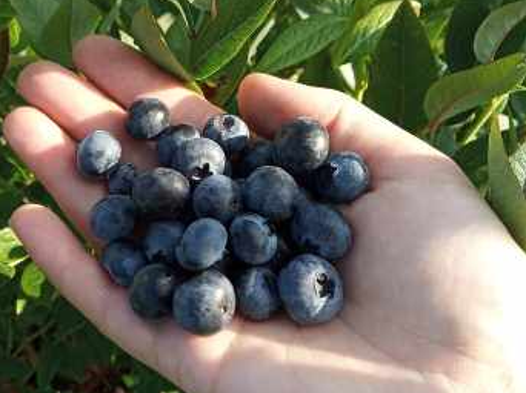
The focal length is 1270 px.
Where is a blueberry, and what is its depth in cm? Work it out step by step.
Pixel: (311, 290)
Edges: (294, 258), (328, 320)
Size in the image = sqrt((328 - 294)**2 + (320 - 258)**2) = 71 px
Actual size ~ 1.8 cm
Depth = focal length * actual size / size in the image = 1270 * 1.8 / 71 = 32.2 cm
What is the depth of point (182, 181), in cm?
34.5
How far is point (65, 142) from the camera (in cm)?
36.2
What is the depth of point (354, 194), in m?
0.347
